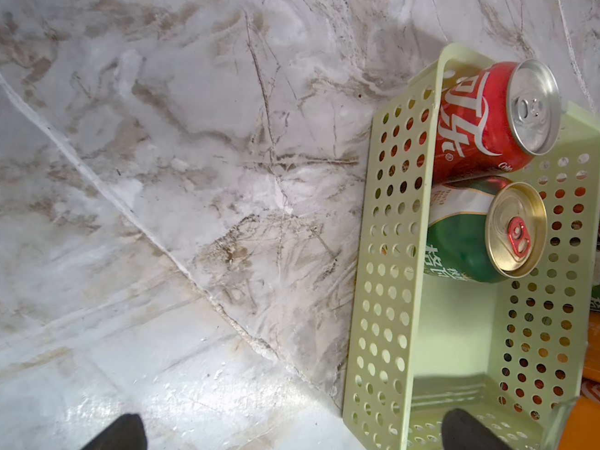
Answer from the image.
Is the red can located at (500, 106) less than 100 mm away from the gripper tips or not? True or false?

False

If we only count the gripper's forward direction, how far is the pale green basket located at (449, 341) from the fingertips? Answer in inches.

7.4 in

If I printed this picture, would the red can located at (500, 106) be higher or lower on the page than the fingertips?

Higher

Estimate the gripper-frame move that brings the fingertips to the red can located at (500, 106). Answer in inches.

Right: 4.8 in / up: 3.1 in / forward: 5.3 in

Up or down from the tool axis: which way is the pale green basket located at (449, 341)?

Down

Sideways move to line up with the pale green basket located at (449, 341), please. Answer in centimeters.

Right: 16.4 cm

